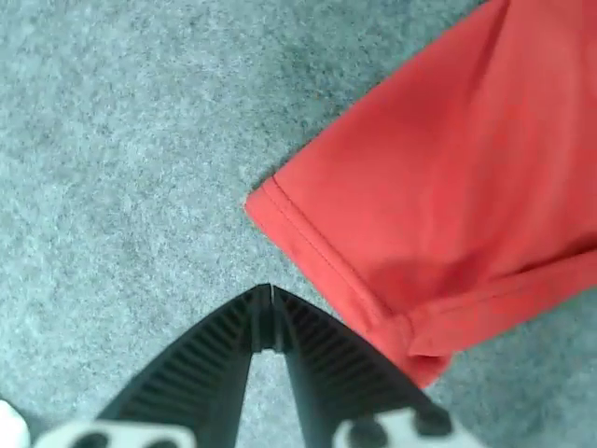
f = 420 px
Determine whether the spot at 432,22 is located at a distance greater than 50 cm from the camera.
No

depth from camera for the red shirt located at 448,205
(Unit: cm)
20.1 cm

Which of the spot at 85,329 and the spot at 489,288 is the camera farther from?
The spot at 85,329

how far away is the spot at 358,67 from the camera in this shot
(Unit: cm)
19.8 cm

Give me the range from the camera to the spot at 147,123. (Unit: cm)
21.7 cm

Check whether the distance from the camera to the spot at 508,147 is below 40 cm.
Yes

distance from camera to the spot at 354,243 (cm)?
21.0 cm

